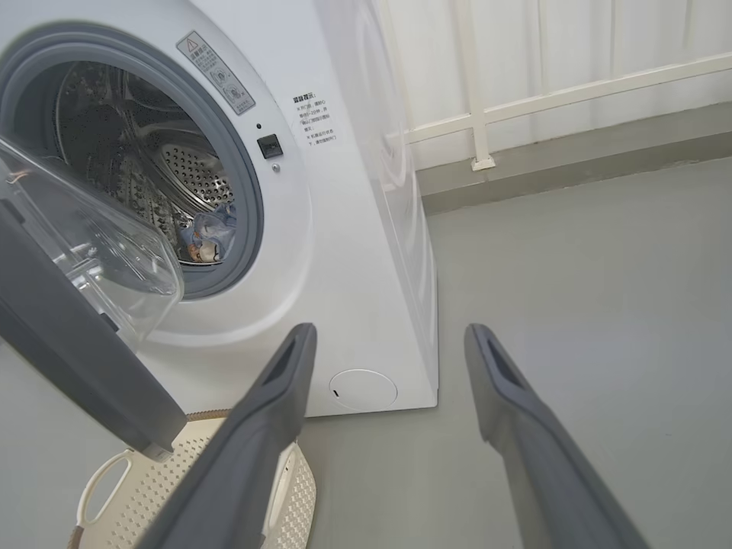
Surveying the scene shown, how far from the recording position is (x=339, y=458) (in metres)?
0.56

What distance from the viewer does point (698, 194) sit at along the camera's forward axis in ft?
2.74

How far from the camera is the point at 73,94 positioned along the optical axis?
1.629ft

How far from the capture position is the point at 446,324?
732 mm

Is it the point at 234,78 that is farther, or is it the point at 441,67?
the point at 441,67

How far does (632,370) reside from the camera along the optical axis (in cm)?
52.5

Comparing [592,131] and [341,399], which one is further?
[592,131]

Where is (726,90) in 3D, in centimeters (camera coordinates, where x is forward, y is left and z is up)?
(100.3, -106.6, 54.6)

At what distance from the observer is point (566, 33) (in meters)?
0.94

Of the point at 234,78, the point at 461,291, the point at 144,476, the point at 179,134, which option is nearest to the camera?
the point at 234,78

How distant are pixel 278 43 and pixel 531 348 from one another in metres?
0.57

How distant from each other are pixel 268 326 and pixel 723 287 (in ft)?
2.46

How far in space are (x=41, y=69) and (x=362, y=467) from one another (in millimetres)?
607

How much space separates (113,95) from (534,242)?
89.4 cm

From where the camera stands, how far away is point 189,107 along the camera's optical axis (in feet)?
1.19

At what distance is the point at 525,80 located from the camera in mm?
1011

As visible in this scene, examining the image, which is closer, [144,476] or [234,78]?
[234,78]

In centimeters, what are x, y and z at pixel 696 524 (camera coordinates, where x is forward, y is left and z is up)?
(35.3, -34.4, -26.1)

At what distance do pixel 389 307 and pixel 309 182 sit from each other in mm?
176

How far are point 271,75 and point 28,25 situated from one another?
0.809ft

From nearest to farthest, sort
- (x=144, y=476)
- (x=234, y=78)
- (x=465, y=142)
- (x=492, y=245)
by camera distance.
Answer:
(x=234, y=78) → (x=144, y=476) → (x=492, y=245) → (x=465, y=142)

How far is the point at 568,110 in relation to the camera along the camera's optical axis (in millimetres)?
1097

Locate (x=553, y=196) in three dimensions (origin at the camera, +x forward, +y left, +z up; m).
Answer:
(1.024, -0.535, 0.220)
